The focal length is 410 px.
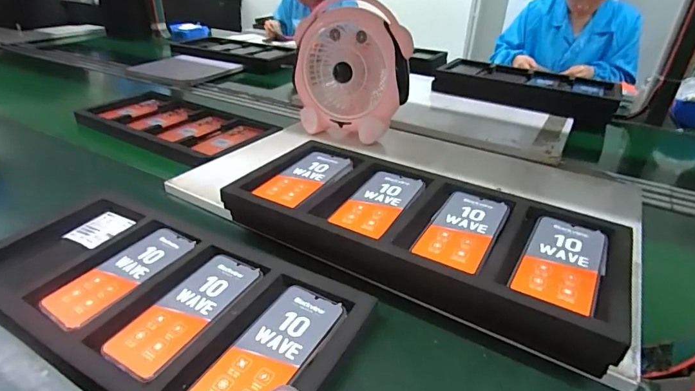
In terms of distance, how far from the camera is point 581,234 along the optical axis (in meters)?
0.508

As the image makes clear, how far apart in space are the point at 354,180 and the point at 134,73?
43.68 inches

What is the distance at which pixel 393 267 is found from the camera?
1.518 feet

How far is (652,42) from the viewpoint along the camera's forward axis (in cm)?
204.0

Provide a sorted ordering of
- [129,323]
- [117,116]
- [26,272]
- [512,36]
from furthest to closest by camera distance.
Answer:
[512,36]
[117,116]
[26,272]
[129,323]

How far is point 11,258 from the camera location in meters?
0.537

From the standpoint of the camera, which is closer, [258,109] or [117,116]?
[117,116]

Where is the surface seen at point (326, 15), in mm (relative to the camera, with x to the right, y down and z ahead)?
(-42, -357, 814)

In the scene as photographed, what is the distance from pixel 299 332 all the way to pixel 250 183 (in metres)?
0.242

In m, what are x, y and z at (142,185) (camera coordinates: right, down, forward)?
(-0.364, -0.018, 0.725)

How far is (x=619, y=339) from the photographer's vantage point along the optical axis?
35.8 cm

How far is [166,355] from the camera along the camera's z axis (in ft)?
1.339

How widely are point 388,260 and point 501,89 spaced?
2.931 feet

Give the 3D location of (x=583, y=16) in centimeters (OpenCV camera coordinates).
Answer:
(83.9, -63.7, 147.2)

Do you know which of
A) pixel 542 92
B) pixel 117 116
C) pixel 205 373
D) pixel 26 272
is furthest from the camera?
pixel 542 92

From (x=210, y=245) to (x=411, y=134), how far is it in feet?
1.796

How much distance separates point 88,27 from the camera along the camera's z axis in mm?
2069

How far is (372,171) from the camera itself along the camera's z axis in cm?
63.5

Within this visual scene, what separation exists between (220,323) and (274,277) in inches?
3.25

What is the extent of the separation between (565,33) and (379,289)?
1.433m

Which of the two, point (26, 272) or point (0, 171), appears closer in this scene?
point (26, 272)

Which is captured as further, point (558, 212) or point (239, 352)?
point (558, 212)

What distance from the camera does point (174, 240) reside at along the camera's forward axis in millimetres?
564
